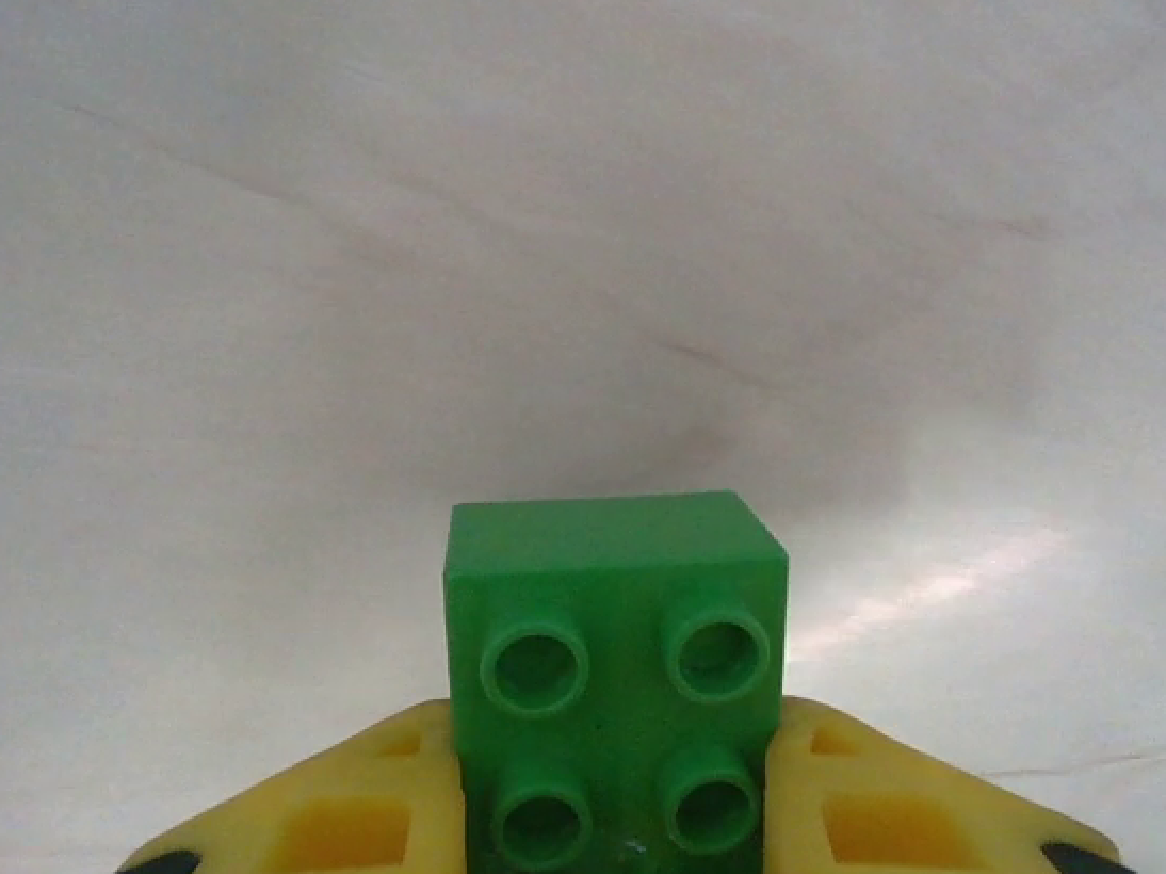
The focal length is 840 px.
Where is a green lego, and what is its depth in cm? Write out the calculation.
Pixel: (617, 623)
Edge pixels: (455, 720), (779, 720)
Size in pixels = 779 − 455 = 324 px
Actual size ≈ 3.0 cm
Depth = focal length × actual size / size in pixels = 840 × 3.0 / 324 = 7.8 cm
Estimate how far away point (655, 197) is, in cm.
11.3
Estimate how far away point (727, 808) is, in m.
0.07
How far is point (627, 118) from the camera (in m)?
0.11
